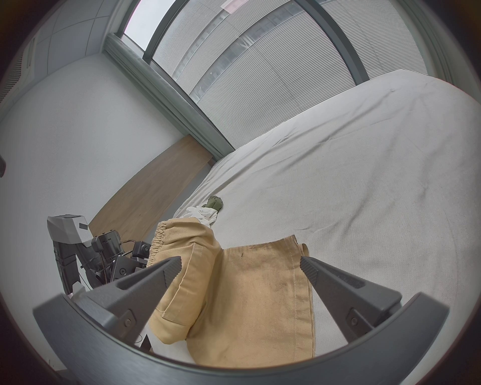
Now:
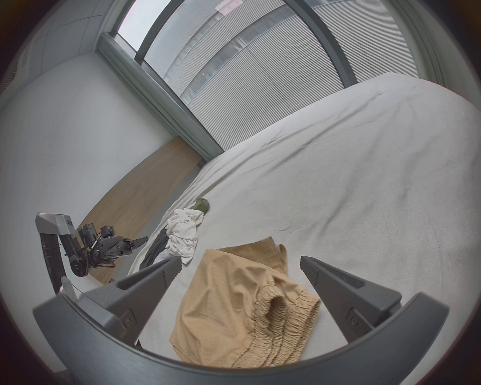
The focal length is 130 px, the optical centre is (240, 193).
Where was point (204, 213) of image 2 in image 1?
[217, 212]
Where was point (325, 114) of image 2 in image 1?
[339, 111]
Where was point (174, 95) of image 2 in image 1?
[184, 93]
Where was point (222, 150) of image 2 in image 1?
[233, 148]
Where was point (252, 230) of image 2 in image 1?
[270, 229]
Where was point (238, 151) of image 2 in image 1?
[250, 149]
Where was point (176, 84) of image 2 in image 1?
[184, 83]
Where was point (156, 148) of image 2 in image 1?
[167, 146]
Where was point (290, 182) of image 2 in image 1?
[308, 180]
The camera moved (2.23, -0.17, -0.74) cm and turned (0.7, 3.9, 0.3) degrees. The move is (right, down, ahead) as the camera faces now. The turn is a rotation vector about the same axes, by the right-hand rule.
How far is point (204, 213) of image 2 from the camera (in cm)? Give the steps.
In image 1: (217, 212)
Lens distortion: small
Without the rotation = (217, 212) rotated by (-0.7, -3.9, -0.3) degrees = (208, 214)
Disparity in x = 208 − 204 = 4 px, too small to triangulate
Depth ≈ 53.9 cm
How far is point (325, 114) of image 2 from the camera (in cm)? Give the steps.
In image 1: (339, 111)
Lens distortion: too large to triangulate
Depth ≈ 48.3 cm
